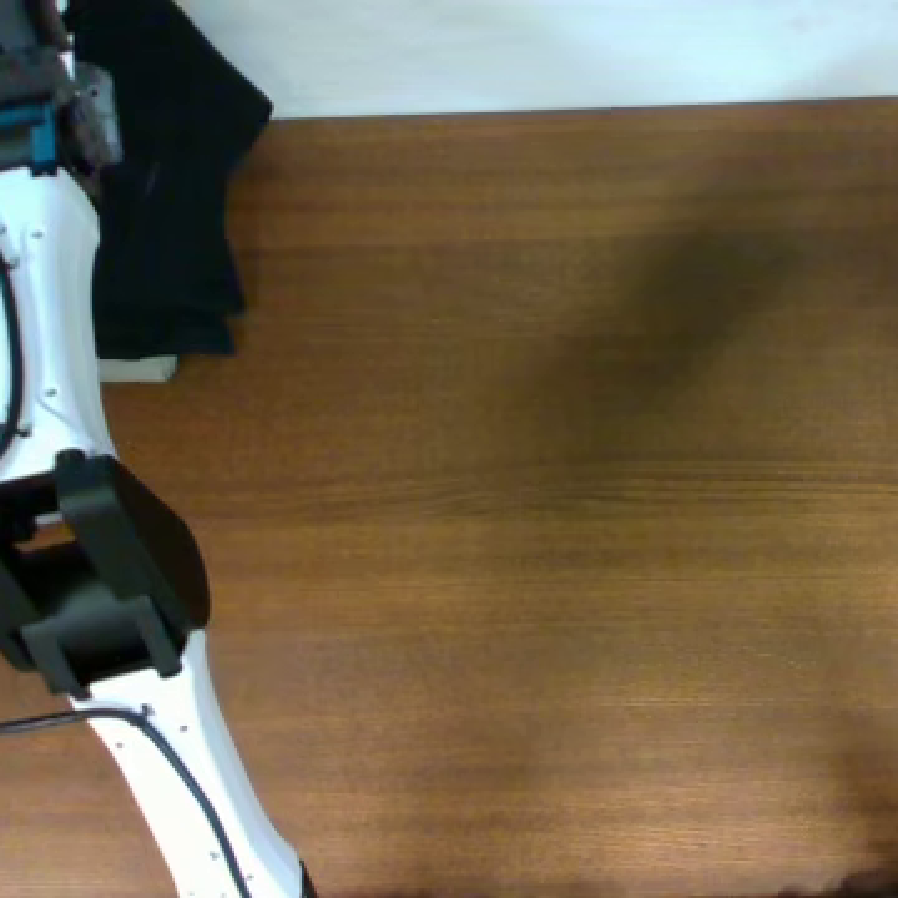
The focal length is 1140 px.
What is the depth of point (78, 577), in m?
0.565
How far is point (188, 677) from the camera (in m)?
0.598
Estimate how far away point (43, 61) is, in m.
0.642
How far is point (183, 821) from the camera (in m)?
0.625
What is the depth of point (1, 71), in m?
0.640
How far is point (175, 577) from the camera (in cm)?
56.9
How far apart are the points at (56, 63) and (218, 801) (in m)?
0.435
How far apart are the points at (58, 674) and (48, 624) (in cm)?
2.9
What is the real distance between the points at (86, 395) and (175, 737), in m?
0.187
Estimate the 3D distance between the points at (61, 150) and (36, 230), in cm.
5.1
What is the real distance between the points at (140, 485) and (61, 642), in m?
0.092
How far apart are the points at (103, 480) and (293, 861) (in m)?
0.299
